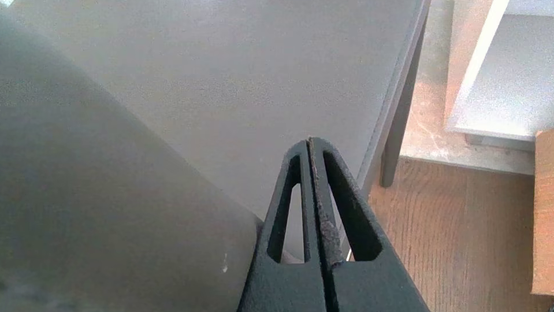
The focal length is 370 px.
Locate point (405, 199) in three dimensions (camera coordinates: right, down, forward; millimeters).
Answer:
(262, 89, 747)

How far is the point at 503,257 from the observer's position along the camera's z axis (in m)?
0.656

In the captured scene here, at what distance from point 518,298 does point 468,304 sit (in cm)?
8.1

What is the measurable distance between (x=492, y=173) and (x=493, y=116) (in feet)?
0.452

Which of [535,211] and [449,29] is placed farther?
[449,29]

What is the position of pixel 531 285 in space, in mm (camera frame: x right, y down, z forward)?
(438, 223, 624)

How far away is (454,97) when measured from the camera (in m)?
0.827

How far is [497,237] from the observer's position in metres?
0.673

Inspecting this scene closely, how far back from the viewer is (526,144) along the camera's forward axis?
738 millimetres

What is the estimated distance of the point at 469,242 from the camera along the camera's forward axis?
2.239 ft

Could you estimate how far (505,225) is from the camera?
679 mm

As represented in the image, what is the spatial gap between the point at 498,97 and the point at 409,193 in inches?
11.91

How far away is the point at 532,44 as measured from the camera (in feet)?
2.785

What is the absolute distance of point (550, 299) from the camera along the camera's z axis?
0.611 meters

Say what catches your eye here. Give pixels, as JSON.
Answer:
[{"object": "seat", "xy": [82, 200]}]

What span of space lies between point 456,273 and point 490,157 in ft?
0.816

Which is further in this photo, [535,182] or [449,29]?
[449,29]
